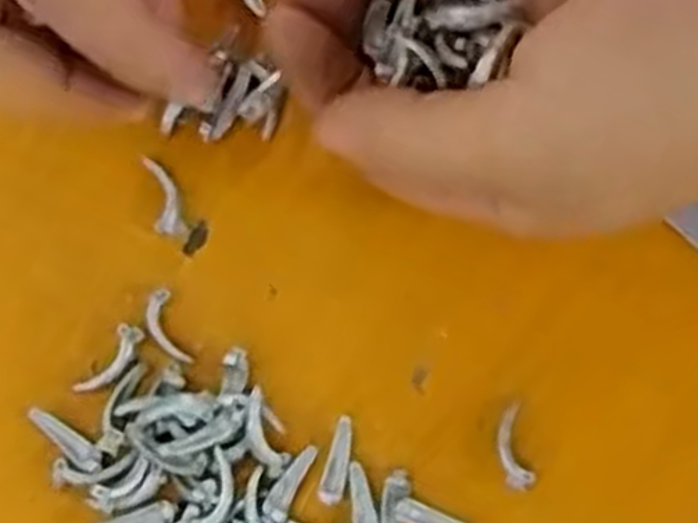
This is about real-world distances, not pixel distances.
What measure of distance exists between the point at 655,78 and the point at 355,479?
11.6 centimetres

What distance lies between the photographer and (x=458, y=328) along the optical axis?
262 mm

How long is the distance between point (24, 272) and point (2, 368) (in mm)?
24

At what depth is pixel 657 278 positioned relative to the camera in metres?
0.260

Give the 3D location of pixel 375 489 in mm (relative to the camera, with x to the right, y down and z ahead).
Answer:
(6, 53, 252)

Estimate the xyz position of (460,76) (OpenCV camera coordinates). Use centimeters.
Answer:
(2.4, -4.0, 23.8)

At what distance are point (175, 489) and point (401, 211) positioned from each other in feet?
0.280

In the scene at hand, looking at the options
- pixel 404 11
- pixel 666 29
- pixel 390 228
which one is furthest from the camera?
pixel 390 228

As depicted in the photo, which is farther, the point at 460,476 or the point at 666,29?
the point at 460,476

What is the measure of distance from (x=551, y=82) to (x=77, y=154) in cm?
13.0

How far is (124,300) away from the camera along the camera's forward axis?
0.884 feet

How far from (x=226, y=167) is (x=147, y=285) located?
3.5 centimetres

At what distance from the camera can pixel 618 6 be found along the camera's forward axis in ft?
0.640

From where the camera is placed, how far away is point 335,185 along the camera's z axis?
10.81 inches

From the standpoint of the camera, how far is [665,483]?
0.251 m

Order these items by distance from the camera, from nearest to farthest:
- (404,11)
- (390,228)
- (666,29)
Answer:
(666,29) < (404,11) < (390,228)

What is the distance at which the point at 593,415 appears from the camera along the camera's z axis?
255 mm

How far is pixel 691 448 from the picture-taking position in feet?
0.826

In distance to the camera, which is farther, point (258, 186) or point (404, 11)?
point (258, 186)

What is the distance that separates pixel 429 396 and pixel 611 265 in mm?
54

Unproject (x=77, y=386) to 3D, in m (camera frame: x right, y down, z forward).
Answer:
(-0.064, 0.030, 0.263)

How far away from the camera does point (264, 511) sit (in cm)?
24.8
